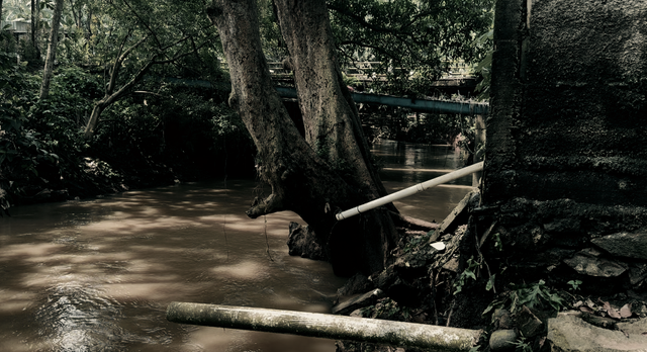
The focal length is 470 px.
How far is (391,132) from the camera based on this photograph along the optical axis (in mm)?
34938

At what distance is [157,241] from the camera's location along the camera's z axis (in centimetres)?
862

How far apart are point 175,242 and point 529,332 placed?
730 cm

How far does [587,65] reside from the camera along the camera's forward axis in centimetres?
252

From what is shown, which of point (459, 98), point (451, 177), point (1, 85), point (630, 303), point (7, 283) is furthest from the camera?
point (459, 98)

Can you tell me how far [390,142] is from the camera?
3562 cm

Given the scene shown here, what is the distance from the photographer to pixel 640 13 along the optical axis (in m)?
2.40

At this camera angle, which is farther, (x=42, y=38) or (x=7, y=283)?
(x=42, y=38)

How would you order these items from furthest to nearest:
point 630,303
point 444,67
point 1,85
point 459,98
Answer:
point 459,98, point 444,67, point 1,85, point 630,303

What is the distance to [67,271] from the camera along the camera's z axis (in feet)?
22.0

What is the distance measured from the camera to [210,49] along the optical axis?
52.1ft

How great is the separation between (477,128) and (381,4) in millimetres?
4090

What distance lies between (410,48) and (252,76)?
7.97 metres

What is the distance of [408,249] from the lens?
4.87 metres

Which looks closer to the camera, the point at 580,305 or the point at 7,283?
the point at 580,305

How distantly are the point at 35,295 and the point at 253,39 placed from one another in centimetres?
409

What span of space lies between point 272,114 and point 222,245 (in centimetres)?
361

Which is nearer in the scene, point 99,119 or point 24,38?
point 99,119

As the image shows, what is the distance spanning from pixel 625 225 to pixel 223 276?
5.30 meters

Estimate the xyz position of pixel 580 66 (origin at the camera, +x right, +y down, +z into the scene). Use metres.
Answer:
(1.39, -0.59, 2.54)

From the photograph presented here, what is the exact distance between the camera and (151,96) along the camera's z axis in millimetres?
15625

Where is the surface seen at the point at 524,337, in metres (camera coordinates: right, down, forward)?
(0.95, 0.77, 2.24)

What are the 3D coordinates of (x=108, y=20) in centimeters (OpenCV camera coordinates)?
(-757, -547, 1661)
